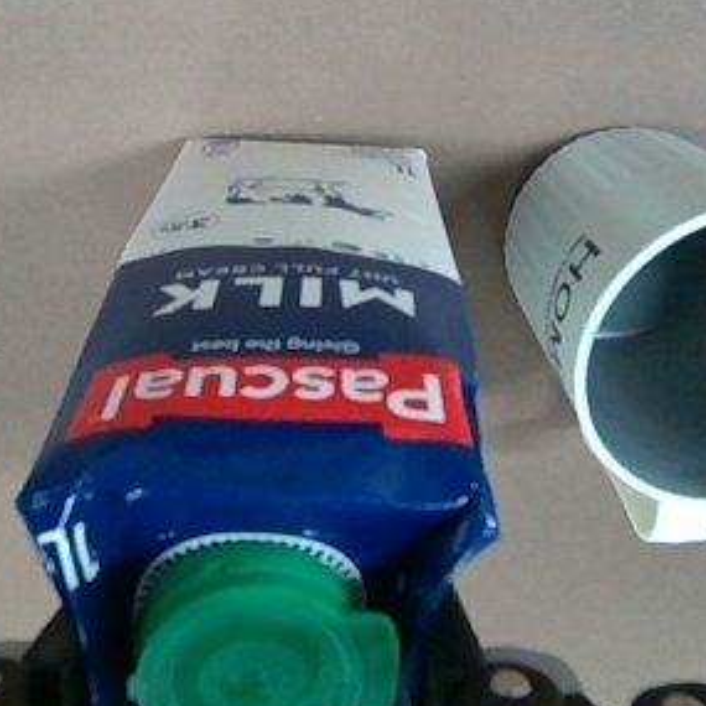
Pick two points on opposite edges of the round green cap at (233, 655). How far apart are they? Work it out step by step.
Actual span ≈ 3.3 cm
Endpoints: (137, 655), (397, 655)
Span in the image = 397 - 137 = 260 px
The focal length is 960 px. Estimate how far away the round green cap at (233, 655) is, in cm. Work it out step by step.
Depth = focal length * actual span / span in the image = 960 * 3.3 / 260 = 12.2 cm
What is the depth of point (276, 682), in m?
0.123
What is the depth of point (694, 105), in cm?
30.5
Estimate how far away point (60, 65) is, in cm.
29.4
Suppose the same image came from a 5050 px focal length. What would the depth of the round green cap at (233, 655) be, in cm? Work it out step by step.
Depth = focal length * actual span / span in the image = 5050 * 3.3 / 260 = 64.1 cm
